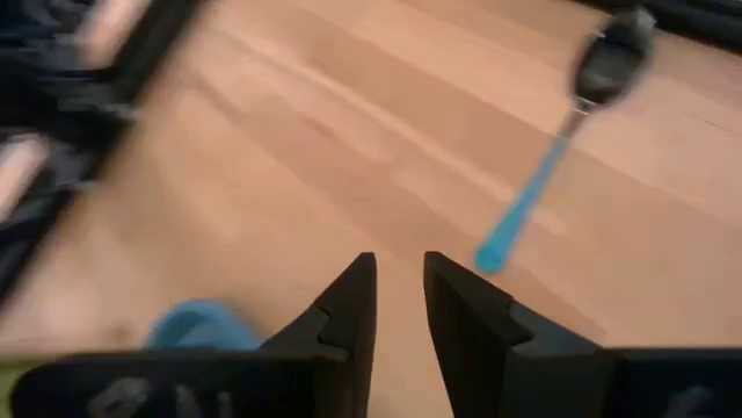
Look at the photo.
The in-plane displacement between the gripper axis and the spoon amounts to 6.0 inches right and 2.3 inches up.
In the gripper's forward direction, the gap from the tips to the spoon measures 7.0 inches.
